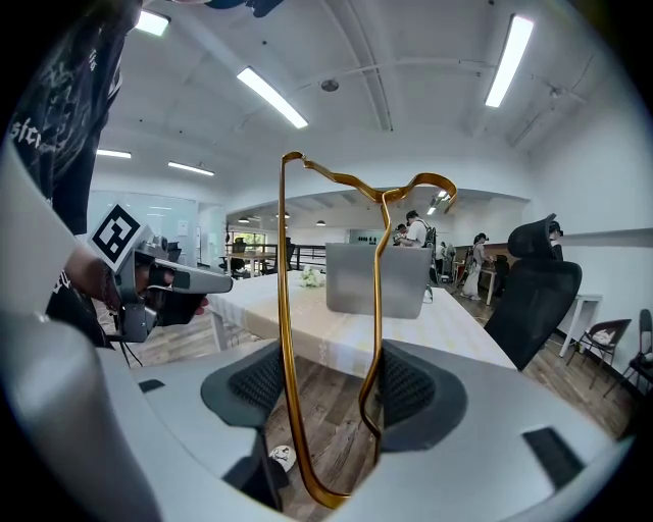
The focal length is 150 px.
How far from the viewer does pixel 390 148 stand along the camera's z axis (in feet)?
9.03

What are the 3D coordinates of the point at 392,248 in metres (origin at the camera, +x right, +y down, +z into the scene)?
(0.209, -0.045, 0.487)

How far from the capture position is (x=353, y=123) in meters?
2.71

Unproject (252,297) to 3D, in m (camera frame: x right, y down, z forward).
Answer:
(-0.361, 0.167, 0.676)

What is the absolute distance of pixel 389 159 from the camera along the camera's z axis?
2811 millimetres

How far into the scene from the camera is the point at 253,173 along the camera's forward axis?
429.1 cm

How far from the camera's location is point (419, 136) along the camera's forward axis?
95.58 inches

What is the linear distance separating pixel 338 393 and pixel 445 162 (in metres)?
3.98

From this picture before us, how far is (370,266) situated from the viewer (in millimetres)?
512

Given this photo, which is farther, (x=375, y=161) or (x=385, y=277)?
(x=375, y=161)

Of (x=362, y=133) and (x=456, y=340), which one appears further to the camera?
(x=362, y=133)

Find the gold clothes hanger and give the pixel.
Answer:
(283, 307)

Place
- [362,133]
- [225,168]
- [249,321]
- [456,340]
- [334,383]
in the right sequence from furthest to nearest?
[225,168], [362,133], [334,383], [249,321], [456,340]

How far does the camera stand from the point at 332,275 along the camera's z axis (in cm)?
55.6

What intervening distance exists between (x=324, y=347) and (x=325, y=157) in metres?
4.07

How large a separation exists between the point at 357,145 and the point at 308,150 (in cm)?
127.0

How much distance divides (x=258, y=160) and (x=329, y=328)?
545.4 centimetres

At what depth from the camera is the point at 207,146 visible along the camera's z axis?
3.05m
